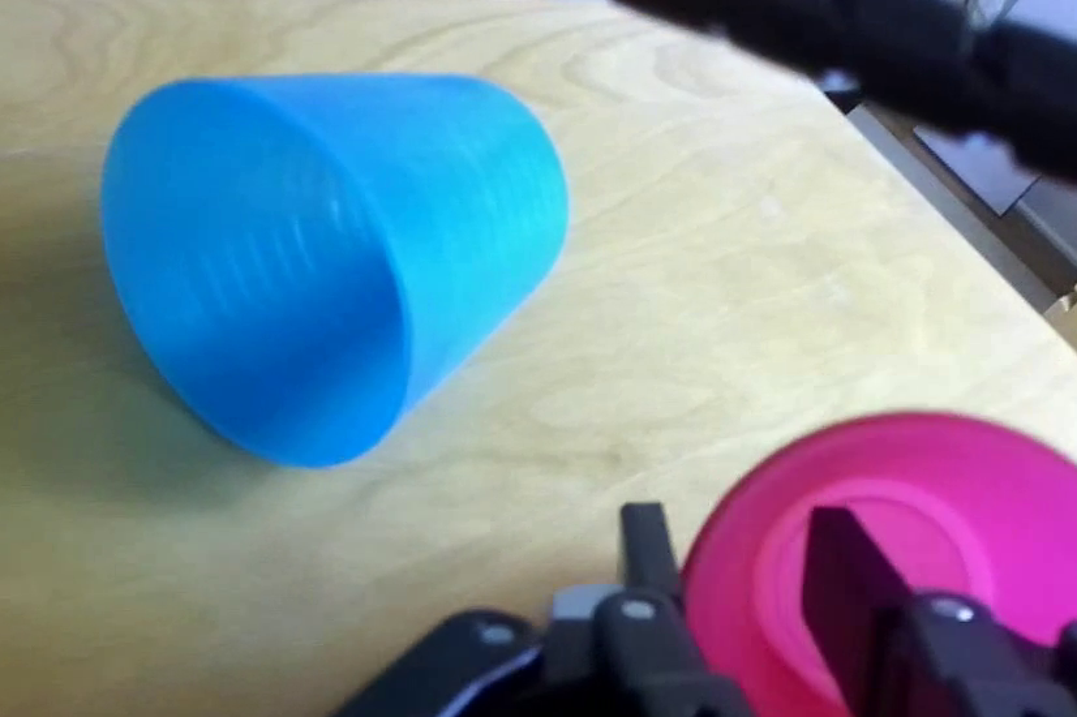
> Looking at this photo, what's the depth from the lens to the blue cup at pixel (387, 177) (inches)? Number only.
6.5
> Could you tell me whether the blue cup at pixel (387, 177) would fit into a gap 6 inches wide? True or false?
True
